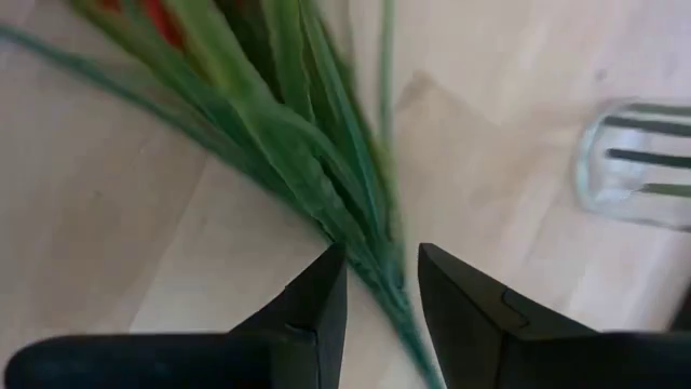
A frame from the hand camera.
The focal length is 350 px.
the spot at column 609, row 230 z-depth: 18.5 centimeters
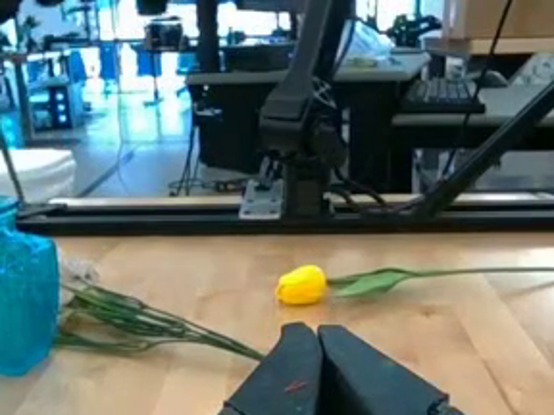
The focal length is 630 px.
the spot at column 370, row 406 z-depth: 7.4 centimeters
